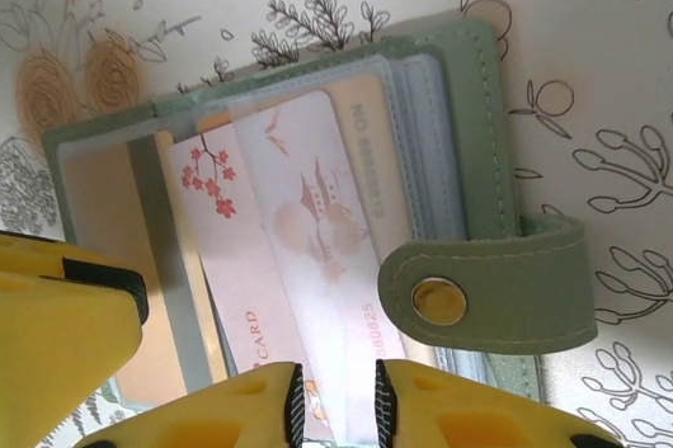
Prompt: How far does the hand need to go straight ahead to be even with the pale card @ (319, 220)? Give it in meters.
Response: 0.031 m

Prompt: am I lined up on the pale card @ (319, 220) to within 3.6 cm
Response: yes

